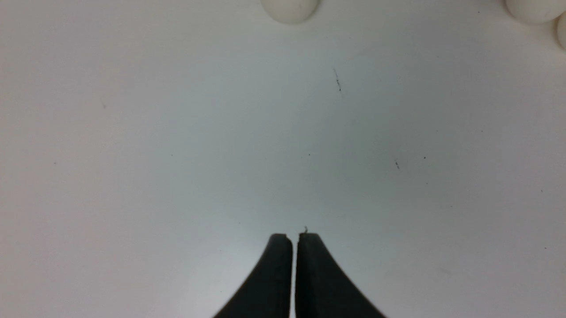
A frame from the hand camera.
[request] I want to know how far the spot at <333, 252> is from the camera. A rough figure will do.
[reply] 0.27 m
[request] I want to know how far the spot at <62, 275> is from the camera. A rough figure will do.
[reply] 0.28 m
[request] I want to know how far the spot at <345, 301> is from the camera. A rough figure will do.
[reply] 0.08 m
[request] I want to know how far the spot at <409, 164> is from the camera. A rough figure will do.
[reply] 0.27 m
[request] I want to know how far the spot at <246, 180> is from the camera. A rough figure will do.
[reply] 0.28 m
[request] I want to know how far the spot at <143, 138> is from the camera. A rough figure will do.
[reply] 0.29 m
